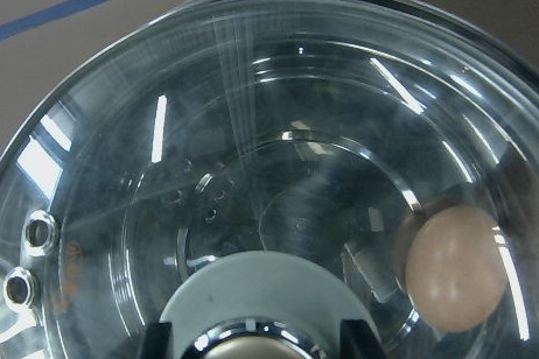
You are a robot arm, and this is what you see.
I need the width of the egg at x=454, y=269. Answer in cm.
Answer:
4.4 cm
